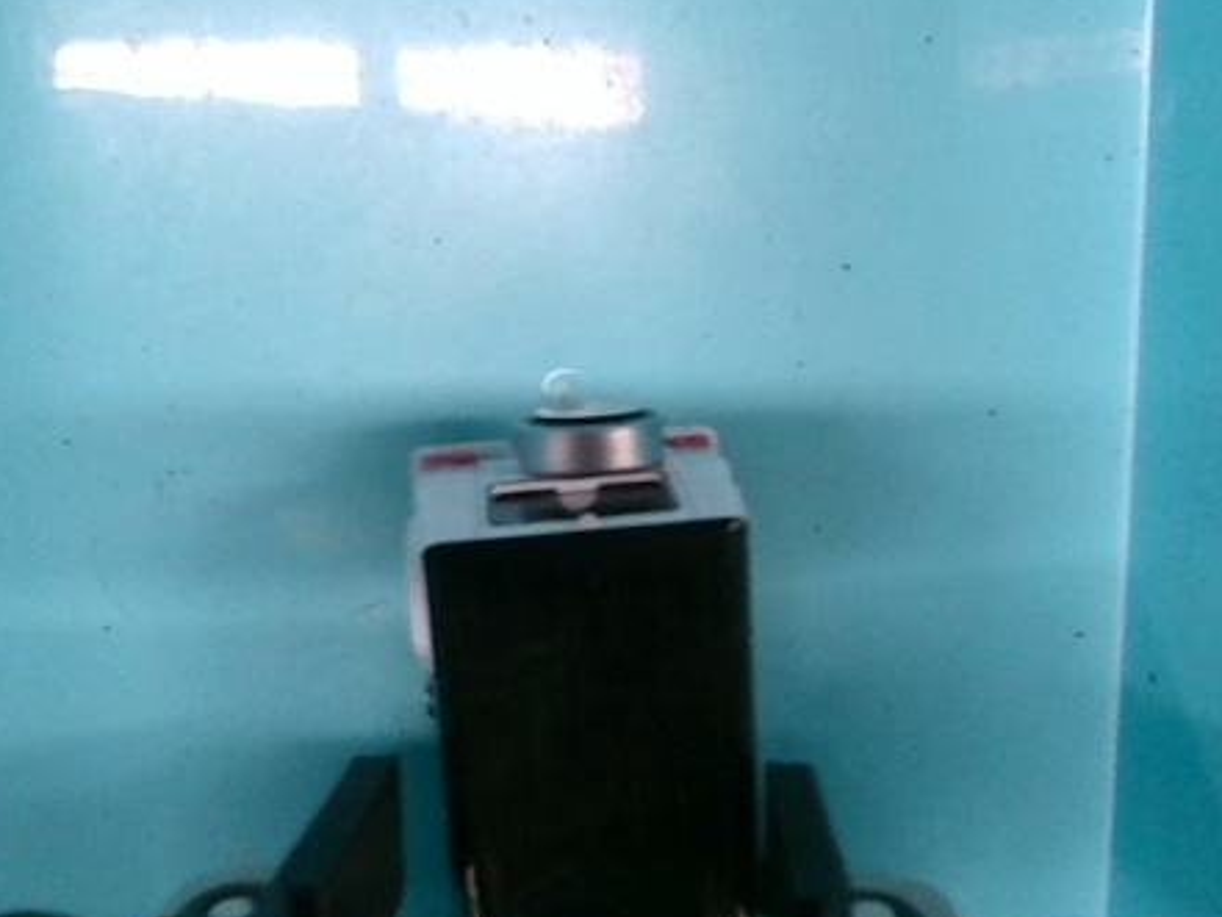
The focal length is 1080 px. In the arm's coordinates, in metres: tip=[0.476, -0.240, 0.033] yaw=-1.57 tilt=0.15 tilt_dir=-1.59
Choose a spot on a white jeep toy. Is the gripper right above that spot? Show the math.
White jeep toy: pixel (588, 732)
Spot straight below the gripper: (587, 821)
Error right in the image ≈ -0.001 m
Error up in the image ≈ 0.021 m
Image right, in the arm's axes = (cos(yaw), sin(yaw)) = (cos(-1.57), sin(-1.57)) = (0.001, -1.000)
Image up, in the arm's axes = (-sin(yaw), cos(yaw)) = (1.000, 0.001)
Move = error right × image right + error up × image up = -0.001 × (0.001, -1.000) + 0.021 × (1.000, 0.001) = (0.021, 0.001) m
Goal = tip + move = (0.476, -0.240) + (0.021, 0.001) = (0.497, -0.239) m
Distance to move = √(0.021² + 0.001²) = 0.021 m
Lined up (within 0.02 m)? 0.021 ≥ 0.02, so no
